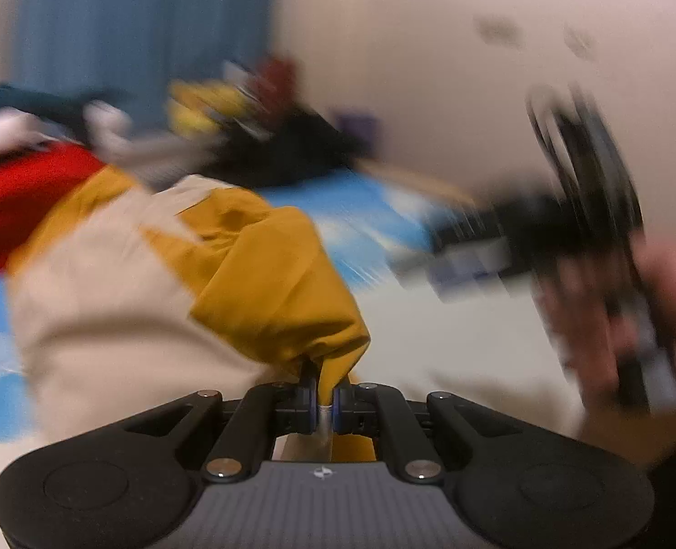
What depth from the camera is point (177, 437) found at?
65 mm

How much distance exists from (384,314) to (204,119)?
1291mm

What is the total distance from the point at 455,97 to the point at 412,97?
0.227m

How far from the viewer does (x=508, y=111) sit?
43.40 inches

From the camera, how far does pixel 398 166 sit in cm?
159.0

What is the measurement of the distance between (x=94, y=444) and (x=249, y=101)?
1.739 m

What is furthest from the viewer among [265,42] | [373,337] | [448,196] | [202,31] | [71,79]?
[265,42]

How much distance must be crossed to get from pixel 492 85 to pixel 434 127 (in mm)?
347

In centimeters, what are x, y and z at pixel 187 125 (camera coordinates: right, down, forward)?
(-65.3, -66.3, 128.1)

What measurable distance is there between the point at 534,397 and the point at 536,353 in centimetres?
9.2

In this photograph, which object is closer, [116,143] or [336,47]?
[116,143]

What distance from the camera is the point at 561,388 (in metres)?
0.381

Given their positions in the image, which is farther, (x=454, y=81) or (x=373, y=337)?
(x=454, y=81)

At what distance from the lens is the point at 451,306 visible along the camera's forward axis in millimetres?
545

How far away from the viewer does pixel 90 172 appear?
674mm

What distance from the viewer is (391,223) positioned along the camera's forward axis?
859 millimetres

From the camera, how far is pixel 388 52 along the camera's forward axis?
1371mm

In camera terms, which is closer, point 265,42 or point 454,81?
point 454,81

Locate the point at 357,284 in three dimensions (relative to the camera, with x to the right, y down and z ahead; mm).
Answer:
(35, 17, 599)

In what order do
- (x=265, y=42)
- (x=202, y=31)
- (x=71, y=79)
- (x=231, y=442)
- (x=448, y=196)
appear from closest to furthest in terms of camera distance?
(x=231, y=442) → (x=448, y=196) → (x=71, y=79) → (x=202, y=31) → (x=265, y=42)

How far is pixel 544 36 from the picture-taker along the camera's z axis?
84.9 cm

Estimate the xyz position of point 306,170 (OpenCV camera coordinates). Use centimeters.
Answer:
(-9.9, -33.7, 106.3)

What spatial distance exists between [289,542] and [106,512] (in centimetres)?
3.2
